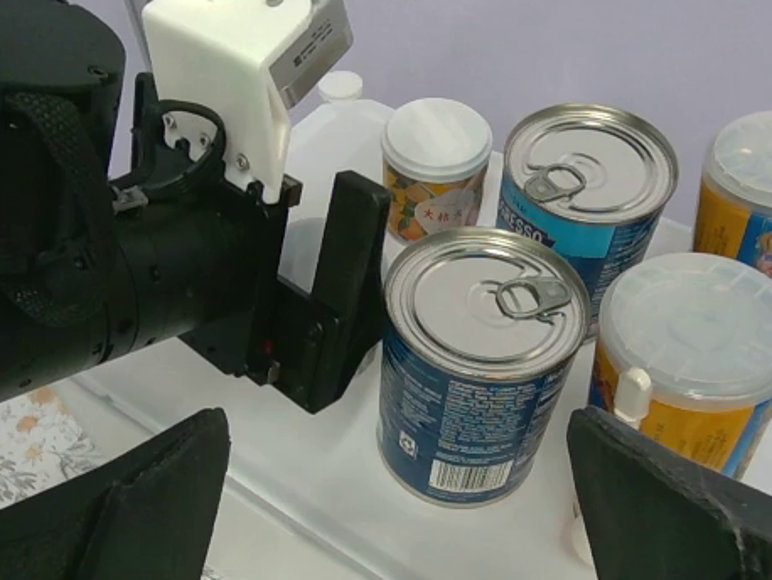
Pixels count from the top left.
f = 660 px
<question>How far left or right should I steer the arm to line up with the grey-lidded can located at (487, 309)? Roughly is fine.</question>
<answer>Right: 0.04 m</answer>
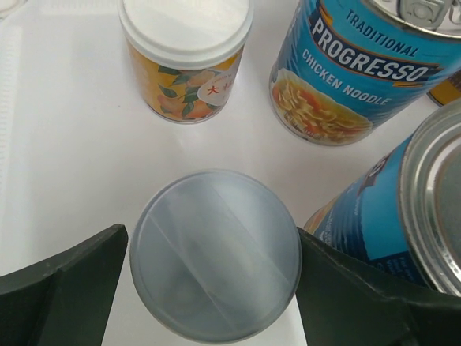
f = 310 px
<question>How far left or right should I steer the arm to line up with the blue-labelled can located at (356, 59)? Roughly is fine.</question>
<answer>Right: 0.07 m</answer>
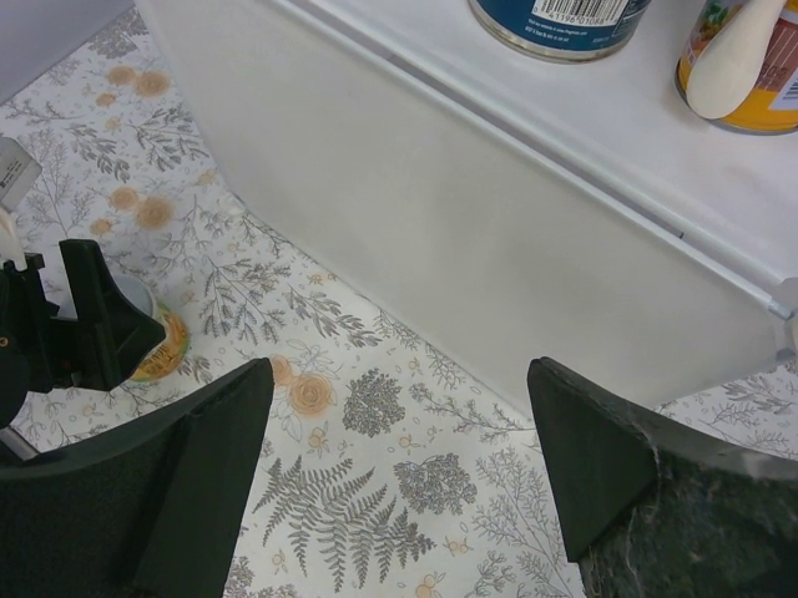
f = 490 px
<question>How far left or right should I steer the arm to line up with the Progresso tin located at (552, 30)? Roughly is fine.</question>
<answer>Right: 0.06 m</answer>
